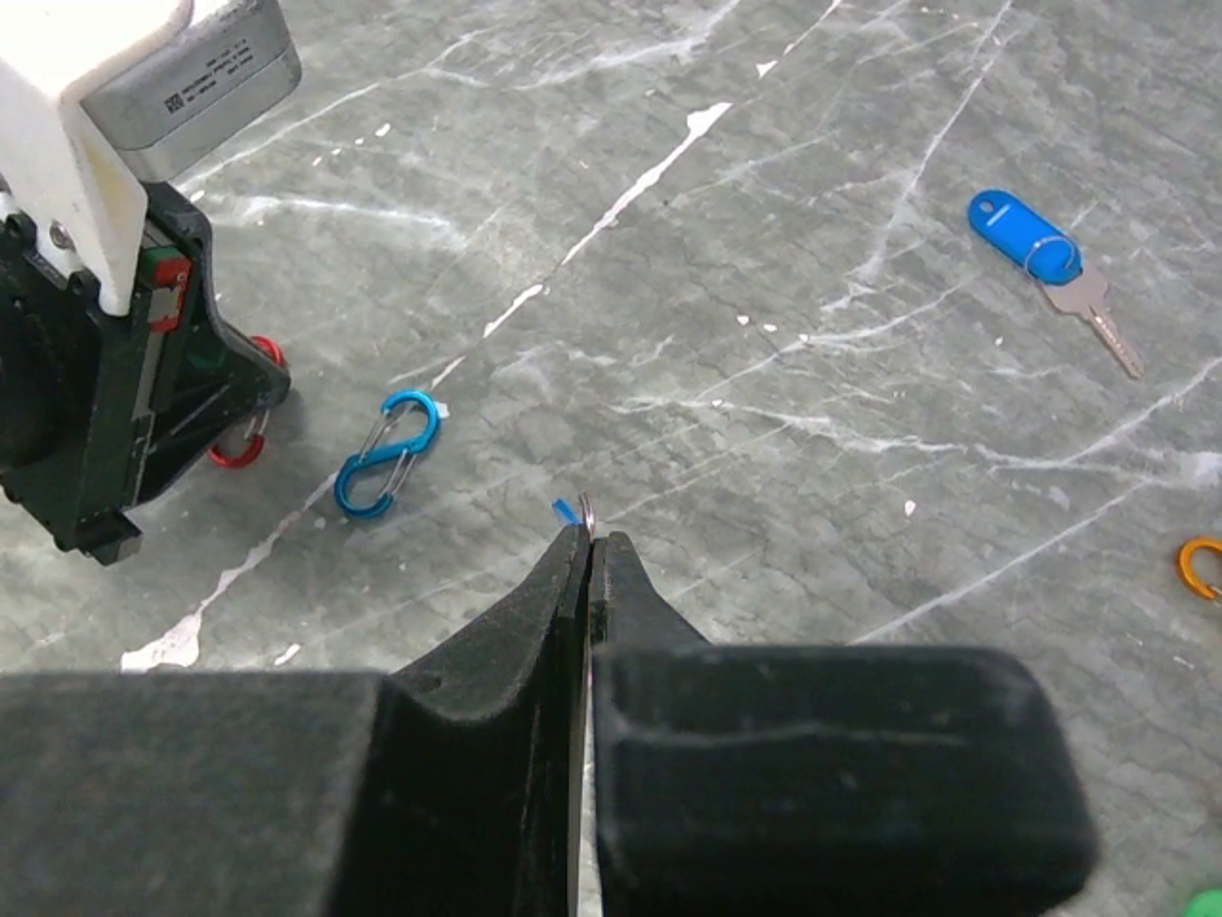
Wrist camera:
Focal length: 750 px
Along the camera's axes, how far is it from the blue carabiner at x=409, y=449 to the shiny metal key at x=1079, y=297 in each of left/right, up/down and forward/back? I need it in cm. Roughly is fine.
right: 26 cm, up: 6 cm, forward: 1 cm
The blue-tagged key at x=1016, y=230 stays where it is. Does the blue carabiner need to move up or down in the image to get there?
up
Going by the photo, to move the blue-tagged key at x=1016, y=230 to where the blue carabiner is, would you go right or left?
left
